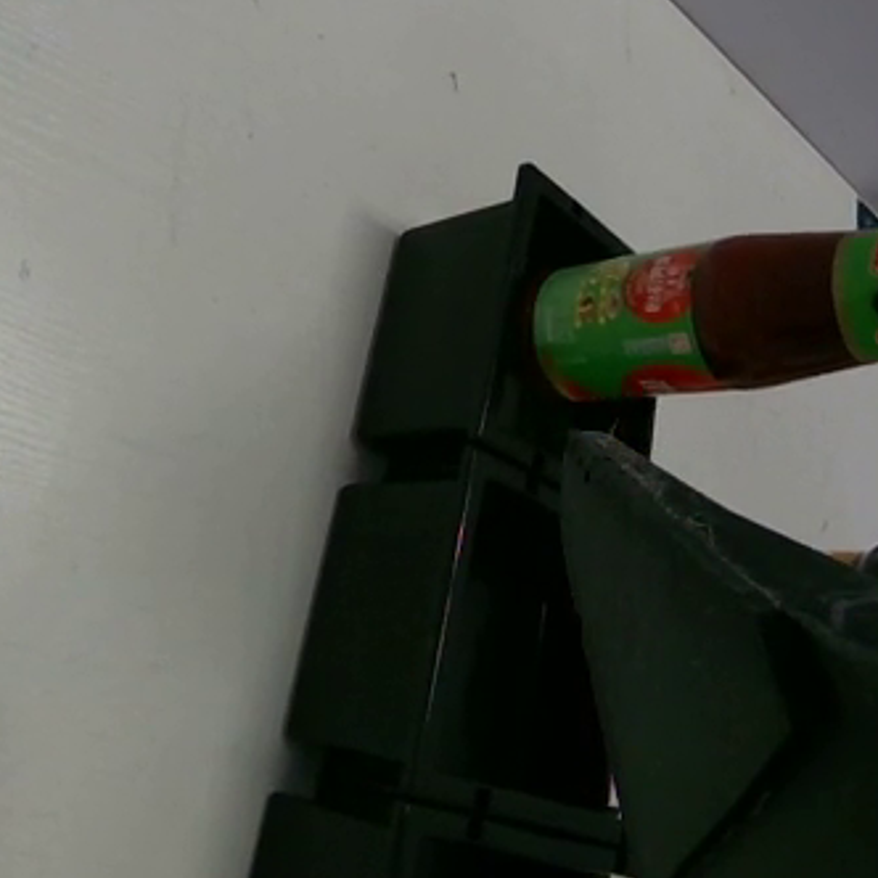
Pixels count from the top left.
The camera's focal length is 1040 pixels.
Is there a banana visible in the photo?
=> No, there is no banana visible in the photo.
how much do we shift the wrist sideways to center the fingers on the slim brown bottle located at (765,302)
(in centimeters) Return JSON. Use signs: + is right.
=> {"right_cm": 15.0}
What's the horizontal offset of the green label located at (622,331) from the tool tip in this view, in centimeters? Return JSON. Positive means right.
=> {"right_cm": 11.5}
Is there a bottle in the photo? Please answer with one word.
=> Yes
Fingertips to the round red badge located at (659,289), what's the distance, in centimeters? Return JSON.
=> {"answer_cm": 24.3}
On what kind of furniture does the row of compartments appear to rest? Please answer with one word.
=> Table
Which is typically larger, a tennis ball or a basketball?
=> A basketball is typically larger than a tennis ball.
